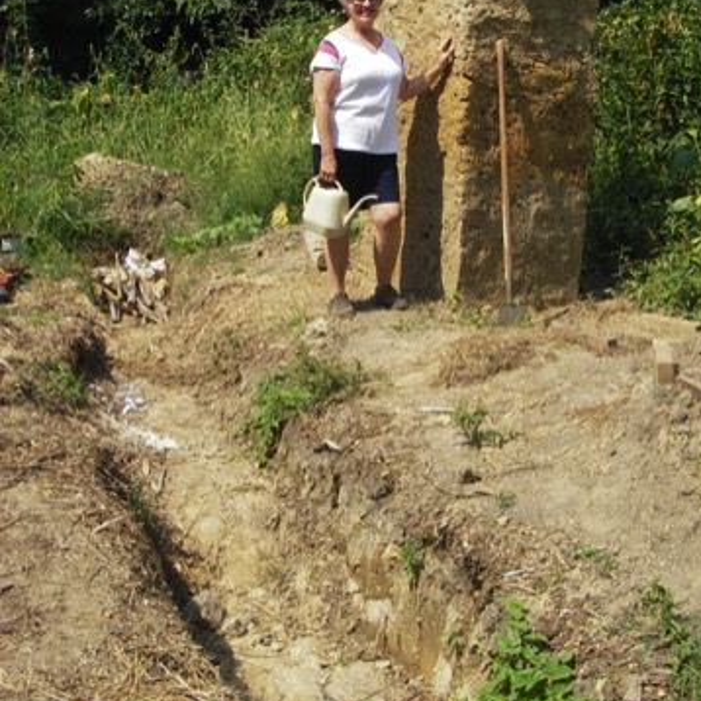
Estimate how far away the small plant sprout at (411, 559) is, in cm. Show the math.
Edges: (412, 538), (414, 586)
Real span ~ 16.4 cm
Apparent span = sqrt((414 - 412)**2 + (586 - 538)**2) = 48 px
Focal length ~ 1350 px
Distance = focal length * real span / apparent span = 1350 * 16.4 / 48 = 461.2 cm
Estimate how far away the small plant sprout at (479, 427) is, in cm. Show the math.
Edges: (460, 406), (490, 447)
Real span ~ 19.8 cm
Apparent span = sqrt((490 - 460)**2 + (447 - 406)**2) = 51 px
Distance = focal length * real span / apparent span = 1350 * 19.8 / 51 = 524.1 cm
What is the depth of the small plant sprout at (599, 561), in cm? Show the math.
Edges: (575, 547), (616, 569)
Real span ~ 14.8 cm
Apparent span = sqrt((616 - 575)**2 + (569 - 547)**2) = 47 px
Distance = focal length * real span / apparent span = 1350 * 14.8 / 47 = 425.1 cm
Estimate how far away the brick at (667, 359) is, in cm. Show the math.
Edges: (662, 338), (667, 385)
Real span ~ 17.6 cm
Apparent span = sqrt((667 - 662)**2 + (385 - 338)**2) = 47 px
Distance = focal length * real span / apparent span = 1350 * 17.6 / 47 = 505.5 cm
